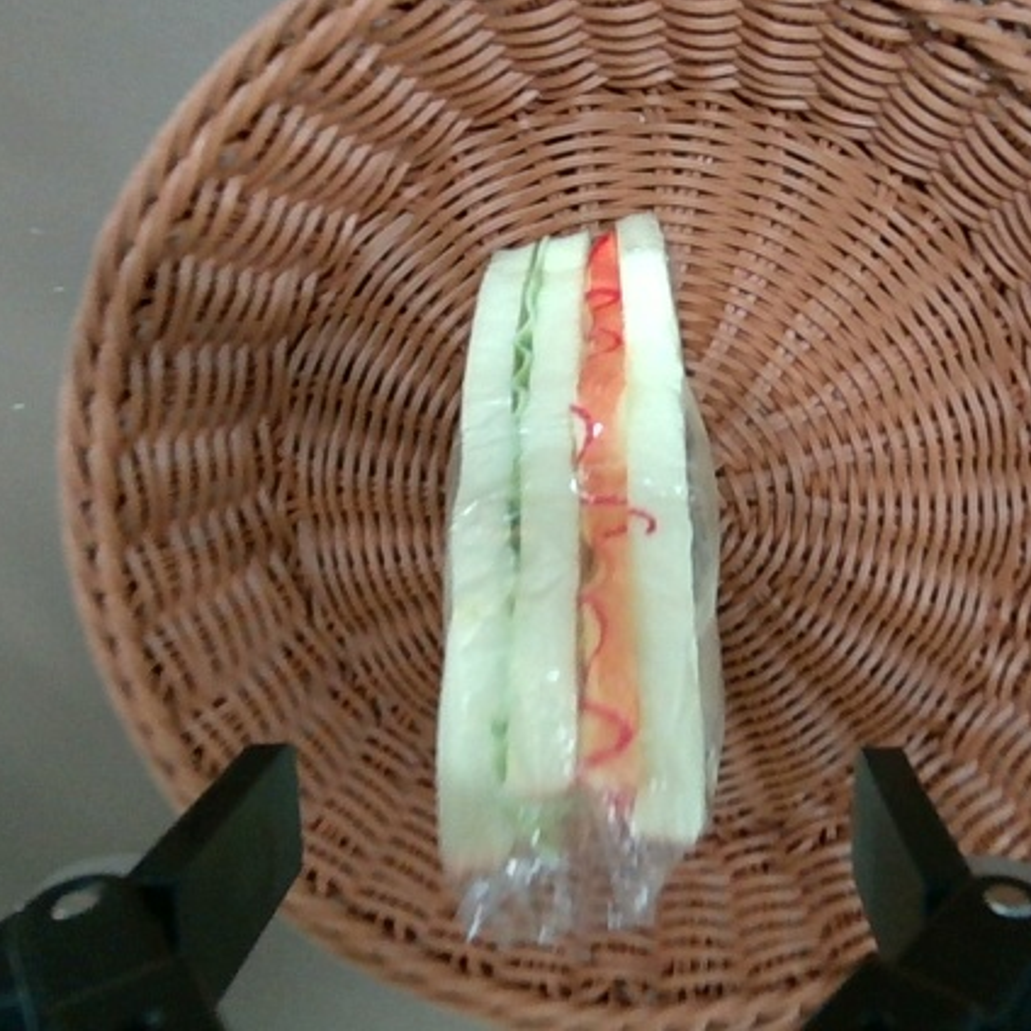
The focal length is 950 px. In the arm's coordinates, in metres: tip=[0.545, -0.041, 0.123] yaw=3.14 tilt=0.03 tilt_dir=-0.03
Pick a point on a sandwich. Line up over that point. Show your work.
Sandwich: pixel (579, 596)
Going straight down, the gripper lands at: (584, 757)
Gap right in the picture: about -0.002 m
Gap up in the picture: about 0.023 m
Picture right, in the arm's axes = (cos(yaw), sin(yaw)) = (cos(3.14), sin(3.14)) = (-1.000, 0.002)
Picture up, in the arm's axes = (-sin(yaw), cos(yaw)) = (-0.002, -1.000)
Move = gap right * picture right + gap up * picture up = -0.002 * (-1.000, 0.002) + 0.023 * (-0.002, -1.000) = (0.002, -0.023) m
New position = tip + move = (0.545, -0.041) + (0.002, -0.023) = (0.547, -0.064) m
Distance to move = sqrt(0.002^2 + (-0.023)^2) = 0.023 m
Lined up before the move (within 0.02 m)? 0.023 >= 0.02, so no
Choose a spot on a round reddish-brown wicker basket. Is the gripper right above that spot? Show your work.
Round reddish-brown wicker basket: pixel (990, 351)
Going straight down, the gripper lands at: (584, 757)
Gap right in the picture: about 0.104 m
Gap up in the picture: about 0.064 m
Picture right, in the arm's axes = (cos(yaw), sin(yaw)) = (cos(3.14), sin(3.14)) = (-1.000, 0.002)
Picture up, in the arm's axes = (-sin(yaw), cos(yaw)) = (-0.002, -1.000)
Move = gap right * picture right + gap up * picture up = 0.104 * (-1.000, 0.002) + 0.064 * (-0.002, -1.000) = (-0.104, -0.064) m
New position = tip + move = (0.545, -0.041) + (-0.104, -0.064) = (0.441, -0.105) m
Distance to move = sqrt((-0.104)^2 + (-0.064)^2) = 0.122 m
Lined up (within 0.02 m)? 0.122 >= 0.02, so no
